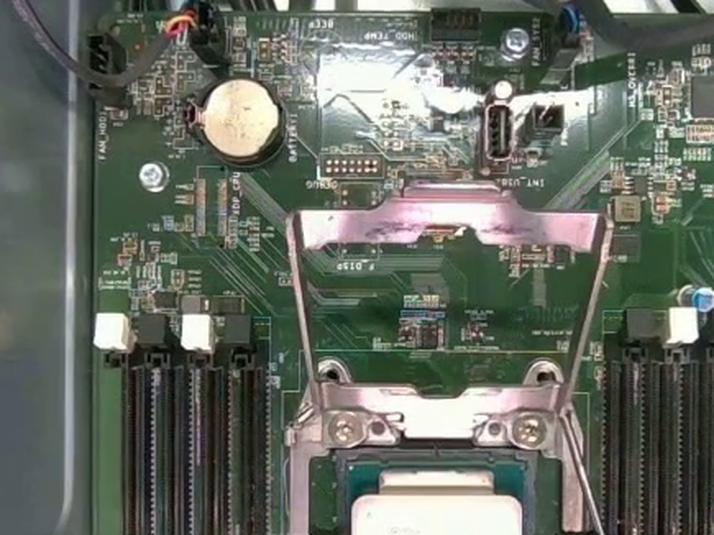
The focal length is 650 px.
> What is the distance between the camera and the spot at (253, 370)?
17.0 cm
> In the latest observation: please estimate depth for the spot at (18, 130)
15.2 cm
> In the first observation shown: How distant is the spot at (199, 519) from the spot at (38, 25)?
12.2 cm
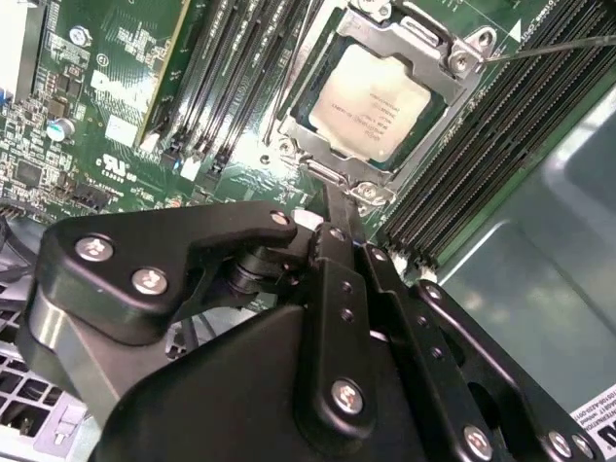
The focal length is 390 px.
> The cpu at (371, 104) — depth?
16.8 cm
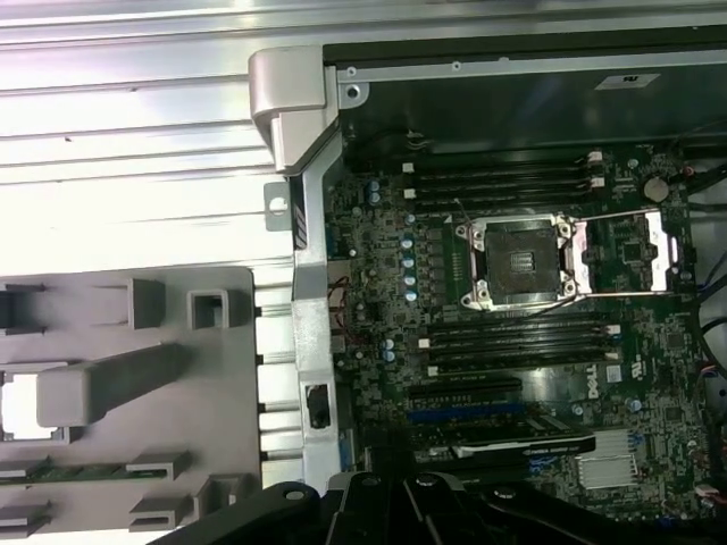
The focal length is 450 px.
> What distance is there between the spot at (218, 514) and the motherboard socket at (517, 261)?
30.8 cm
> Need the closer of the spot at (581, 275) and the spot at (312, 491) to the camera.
the spot at (312, 491)
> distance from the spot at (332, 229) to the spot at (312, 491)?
26.6 cm
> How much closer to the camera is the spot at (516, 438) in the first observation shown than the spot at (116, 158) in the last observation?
21.5 cm
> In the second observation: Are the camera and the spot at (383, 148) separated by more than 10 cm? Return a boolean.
true
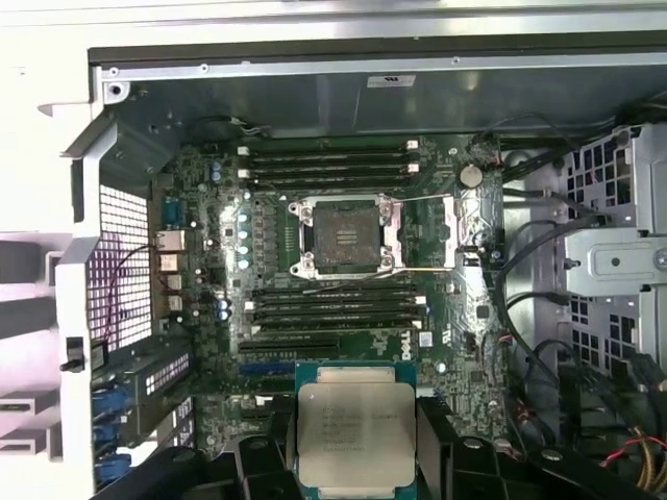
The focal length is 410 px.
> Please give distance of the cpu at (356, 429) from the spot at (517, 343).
26.5 cm
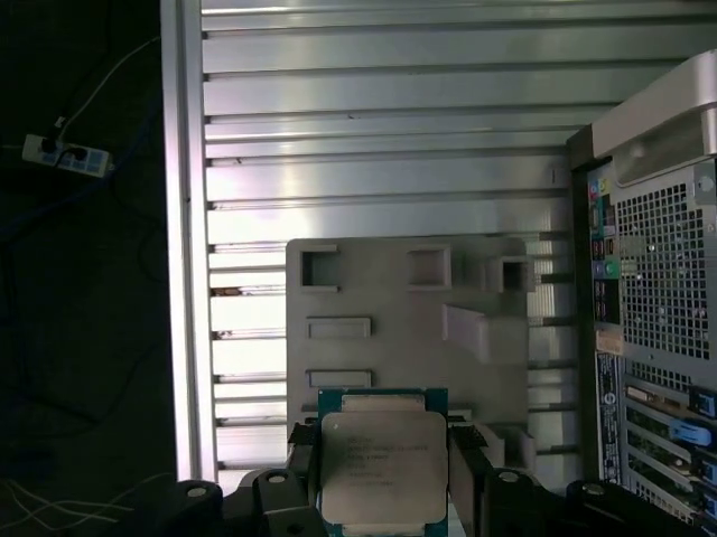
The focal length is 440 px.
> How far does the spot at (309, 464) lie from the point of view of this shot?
12.4 cm
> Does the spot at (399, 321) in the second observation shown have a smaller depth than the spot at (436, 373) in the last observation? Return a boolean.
true
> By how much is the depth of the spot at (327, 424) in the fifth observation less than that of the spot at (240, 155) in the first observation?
2.7 cm
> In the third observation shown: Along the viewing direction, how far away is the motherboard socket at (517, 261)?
35.6 cm
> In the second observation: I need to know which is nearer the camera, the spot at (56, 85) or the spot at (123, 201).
the spot at (56, 85)
